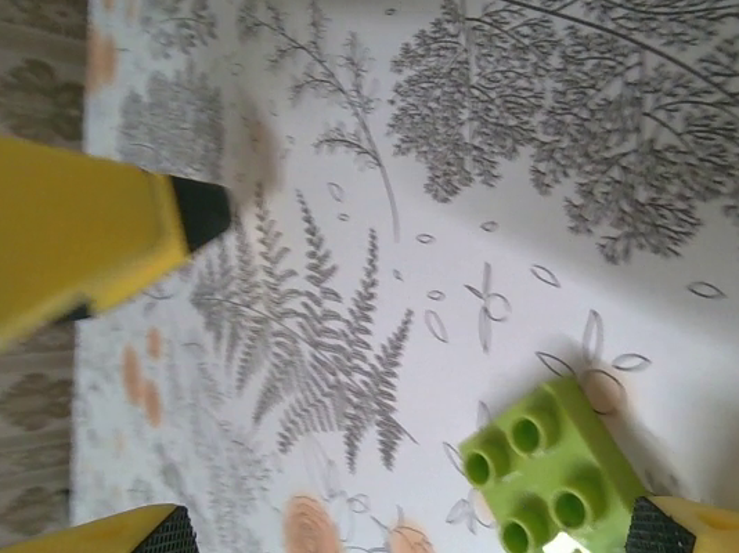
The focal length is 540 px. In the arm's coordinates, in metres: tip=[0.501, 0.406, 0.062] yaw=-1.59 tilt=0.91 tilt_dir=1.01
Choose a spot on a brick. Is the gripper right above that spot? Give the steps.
Brick: at (554, 530)
Going straight down, the gripper lands at: (525, 482)
Error right in the image ≈ 0.007 m
Error up in the image ≈ -0.009 m
Image right, in the arm's axes = (cos(yaw), sin(yaw)) = (cos(-1.59), sin(-1.59)) = (-0.019, -1.000)
Image up, in the arm's axes = (-sin(yaw), cos(yaw)) = (1.000, -0.019)
Move = error right * image right + error up * image up = 0.007 * (-0.019, -1.000) + (-0.009) * (1.000, -0.019) = (-0.009, -0.007) m
Goal = tip + move = (0.501, 0.406) + (-0.009, -0.007) = (0.492, 0.399) m
Distance to move = sqrt((-0.009)^2 + (-0.007)^2) = 0.011 m
Lined up (within 0.02 m)? 0.011 < 0.02, so yes
